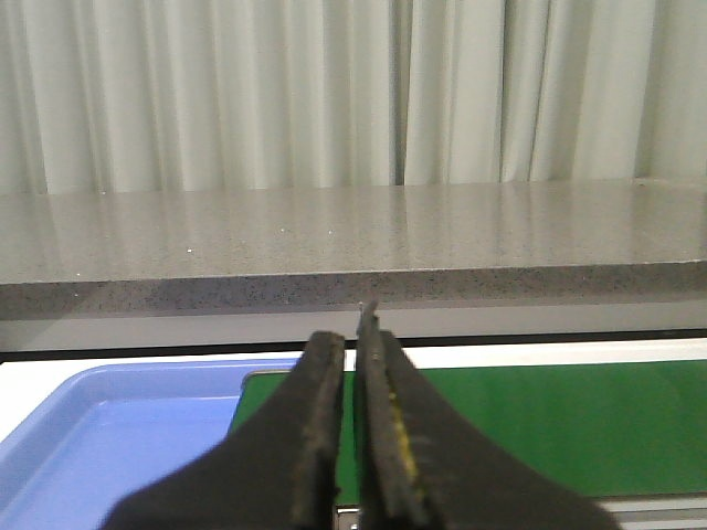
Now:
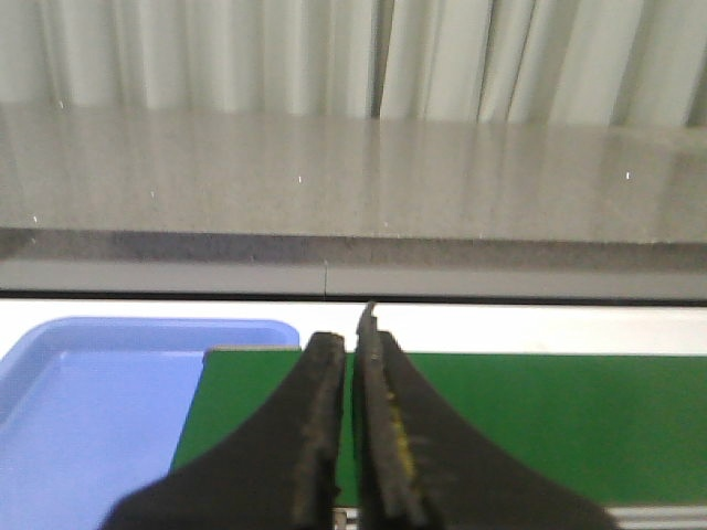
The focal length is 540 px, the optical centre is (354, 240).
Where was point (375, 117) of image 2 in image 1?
[399, 184]
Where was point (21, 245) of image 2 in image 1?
[65, 304]
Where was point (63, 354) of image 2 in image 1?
[103, 403]
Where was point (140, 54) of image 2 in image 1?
[177, 141]
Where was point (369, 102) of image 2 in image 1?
[393, 174]
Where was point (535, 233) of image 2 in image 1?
[572, 261]
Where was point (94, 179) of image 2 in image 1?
[133, 243]
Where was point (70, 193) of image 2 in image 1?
[110, 255]
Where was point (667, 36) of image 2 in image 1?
[678, 89]
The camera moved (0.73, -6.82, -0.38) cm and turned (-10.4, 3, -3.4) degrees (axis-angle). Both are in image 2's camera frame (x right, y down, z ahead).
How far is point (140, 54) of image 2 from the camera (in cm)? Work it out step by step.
In image 1: (177, 141)
Lens distortion: small
Corrected for the turn = (177, 141) rotated by (10.4, -3, 3.4) degrees = (144, 20)
Shift in y = 20 − 54 = -34 px
Pixels from centre = 20 − 240 = -220 px
Depth = (focal length × move down − pixels from centre × move ahead) / shift = (540 × (-6.82) − (-220) × (-0.38)) / (-34) = (-3682.8 − 83.6) / (-34) = -3766.4 / (-34) = 110.8 cm
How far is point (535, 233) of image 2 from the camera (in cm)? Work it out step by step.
In image 1: (572, 261)
Lens distortion: small
Corrected for the turn = (572, 261) rotated by (10.4, -3, 3.4) degrees = (542, 175)
Shift in y = 175 − 233 = -58 px
Pixels from centre = 175 − 240 = -65 px
Depth = (focal length × move down − pixels from centre × move ahead) / shift = (540 × (-6.82) − (-65) × (-0.38)) / (-58) = (-3682.8 − 24.7) / (-58) = -3707.5 / (-58) = 63.9 cm
